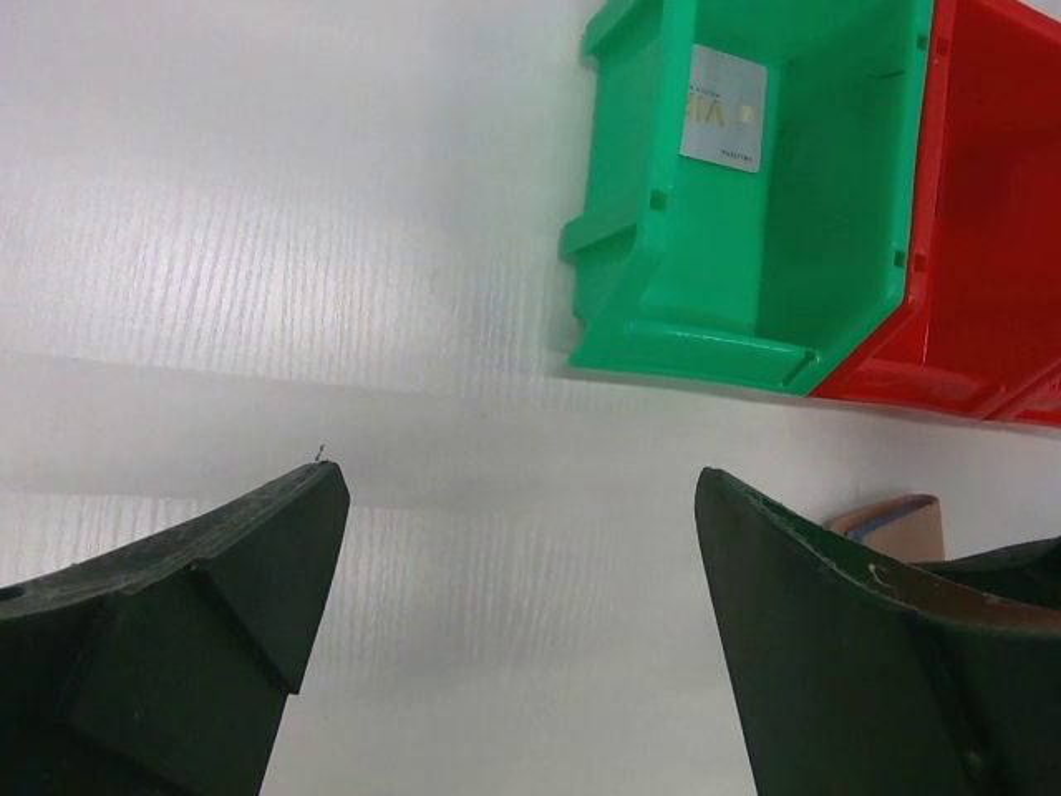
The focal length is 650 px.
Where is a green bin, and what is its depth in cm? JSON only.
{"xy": [735, 247], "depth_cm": 32.0}
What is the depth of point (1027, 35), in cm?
28.4
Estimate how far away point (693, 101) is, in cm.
30.9
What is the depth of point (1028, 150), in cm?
33.1
